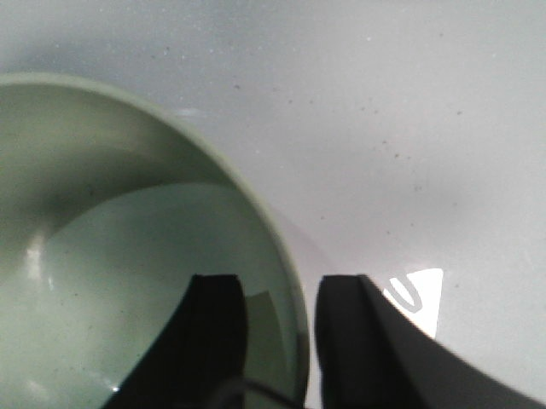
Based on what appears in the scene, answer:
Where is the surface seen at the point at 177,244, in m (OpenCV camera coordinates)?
(-0.035, 0.019, 0.158)

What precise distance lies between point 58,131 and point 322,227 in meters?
0.10

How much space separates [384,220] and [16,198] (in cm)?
13.2

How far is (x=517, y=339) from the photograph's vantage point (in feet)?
0.52

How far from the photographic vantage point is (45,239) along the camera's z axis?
16.1cm

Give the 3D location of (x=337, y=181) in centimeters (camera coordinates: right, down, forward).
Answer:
(2.5, -0.5, 15.7)

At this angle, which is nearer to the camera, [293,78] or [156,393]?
[156,393]

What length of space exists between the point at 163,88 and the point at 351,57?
0.233ft

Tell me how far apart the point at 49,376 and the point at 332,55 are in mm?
158

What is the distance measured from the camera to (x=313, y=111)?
0.15 metres

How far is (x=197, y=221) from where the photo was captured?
157 millimetres

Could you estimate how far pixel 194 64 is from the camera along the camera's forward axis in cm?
15.8

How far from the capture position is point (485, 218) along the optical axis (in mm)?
153

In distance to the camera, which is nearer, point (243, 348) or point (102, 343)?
point (243, 348)

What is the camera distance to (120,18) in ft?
0.52

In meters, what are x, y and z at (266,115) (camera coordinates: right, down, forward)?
(-0.001, -0.030, 0.157)

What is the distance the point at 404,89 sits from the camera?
15.1 centimetres

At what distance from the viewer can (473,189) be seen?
0.15 metres

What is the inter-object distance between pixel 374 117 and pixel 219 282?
86 mm

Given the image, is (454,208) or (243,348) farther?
(454,208)

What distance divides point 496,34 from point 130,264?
155 millimetres
